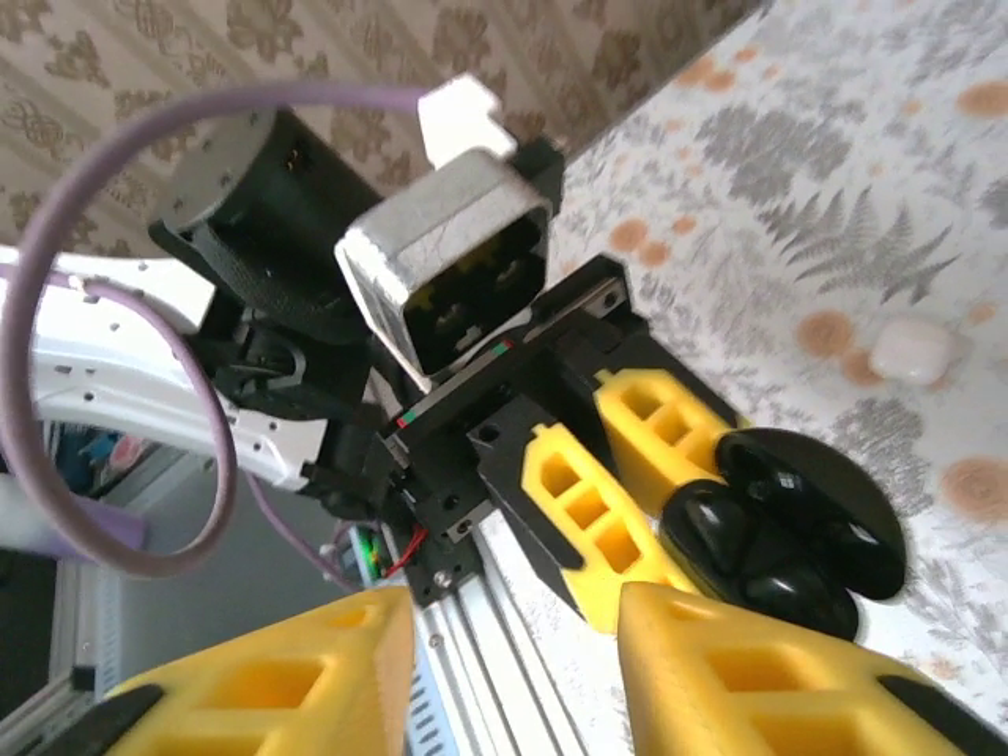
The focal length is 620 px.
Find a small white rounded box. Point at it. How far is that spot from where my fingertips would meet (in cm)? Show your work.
Where the fingertips would meet: at (516, 611), depth ≈ 9.3 cm
Small white rounded box: at (914, 348), depth ≈ 41.5 cm
Ahead = object depth − fingertip depth = 41.5 − 9.3 = 32.2 cm
Right of the fingertips ≈ 27.5 cm
Down from the fingertips ≈ -5.5 cm
Straight-line distance = √(ahead² + right² + down²) = √(32.2² + 27.5² + (-5.5)²) = 42.7 cm
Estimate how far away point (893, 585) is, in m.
0.121
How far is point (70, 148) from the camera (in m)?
0.563
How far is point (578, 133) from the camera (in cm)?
76.8
